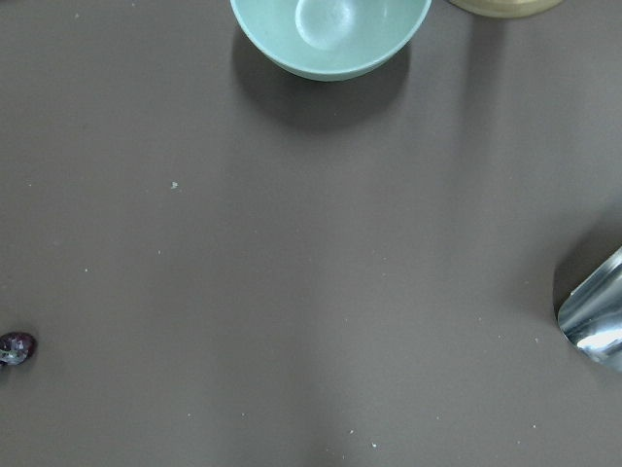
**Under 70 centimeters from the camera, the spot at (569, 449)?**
yes

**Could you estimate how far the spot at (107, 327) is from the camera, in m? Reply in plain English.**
The spot at (107, 327) has a depth from the camera of 0.345 meters.

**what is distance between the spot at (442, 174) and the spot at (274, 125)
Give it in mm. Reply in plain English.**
From the spot at (442, 174) to the spot at (274, 125) it is 133 millimeters.

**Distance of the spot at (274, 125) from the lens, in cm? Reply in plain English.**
The distance from the camera to the spot at (274, 125) is 34.4 centimeters.

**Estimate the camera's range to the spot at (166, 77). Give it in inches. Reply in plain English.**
From the lens, the spot at (166, 77) is about 13.7 inches away.

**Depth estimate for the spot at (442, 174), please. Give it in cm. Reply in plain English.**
In this image, the depth of the spot at (442, 174) is roughly 33.8 centimeters.

